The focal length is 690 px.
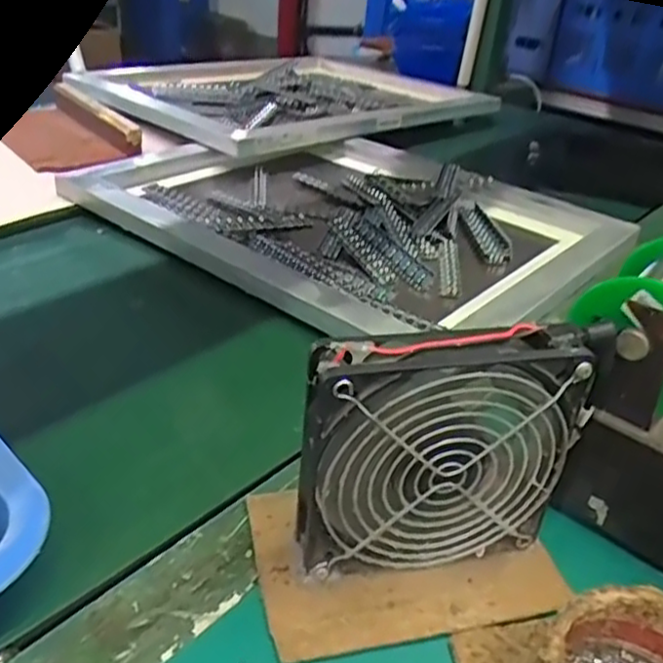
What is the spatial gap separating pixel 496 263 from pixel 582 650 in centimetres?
39.1

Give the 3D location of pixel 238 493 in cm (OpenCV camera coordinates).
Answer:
(-5.0, 8.8, 37.2)

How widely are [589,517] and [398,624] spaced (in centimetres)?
12.8

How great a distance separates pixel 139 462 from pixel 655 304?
11.31 inches

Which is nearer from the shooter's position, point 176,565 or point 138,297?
point 176,565

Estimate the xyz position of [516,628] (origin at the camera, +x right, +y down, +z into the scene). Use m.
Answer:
(0.084, 0.135, 0.313)

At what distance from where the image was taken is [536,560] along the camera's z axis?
34.7 centimetres

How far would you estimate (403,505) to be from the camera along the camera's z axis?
30.8 centimetres

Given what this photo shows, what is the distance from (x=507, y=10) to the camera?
1085 mm

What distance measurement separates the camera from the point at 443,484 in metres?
0.307

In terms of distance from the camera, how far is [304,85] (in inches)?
39.66

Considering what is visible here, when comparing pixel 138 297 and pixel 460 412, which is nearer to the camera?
pixel 460 412

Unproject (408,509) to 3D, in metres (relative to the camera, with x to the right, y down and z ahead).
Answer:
(0.035, 0.080, 0.311)

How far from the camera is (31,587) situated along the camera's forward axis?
12.72 inches

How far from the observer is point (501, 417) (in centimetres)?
29.1

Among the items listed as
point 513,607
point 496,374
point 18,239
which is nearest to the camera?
point 496,374

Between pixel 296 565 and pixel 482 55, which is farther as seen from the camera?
pixel 482 55

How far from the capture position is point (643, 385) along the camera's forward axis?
0.326 meters

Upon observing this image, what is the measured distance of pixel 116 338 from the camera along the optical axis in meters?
0.501

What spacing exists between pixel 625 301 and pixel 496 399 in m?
0.087

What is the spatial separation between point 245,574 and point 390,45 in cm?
116.4

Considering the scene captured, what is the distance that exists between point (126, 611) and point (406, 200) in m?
0.511

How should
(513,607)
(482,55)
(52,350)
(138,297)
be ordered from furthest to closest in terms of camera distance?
1. (482,55)
2. (138,297)
3. (52,350)
4. (513,607)
